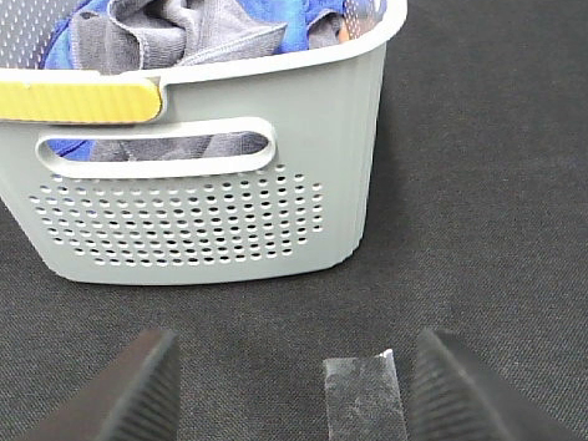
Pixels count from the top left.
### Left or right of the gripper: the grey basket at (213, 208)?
Left.

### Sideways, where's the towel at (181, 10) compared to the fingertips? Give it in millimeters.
Left by 70 mm.

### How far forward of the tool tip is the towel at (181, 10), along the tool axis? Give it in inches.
About 12.7 in.

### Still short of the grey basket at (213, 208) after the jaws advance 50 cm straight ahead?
No.

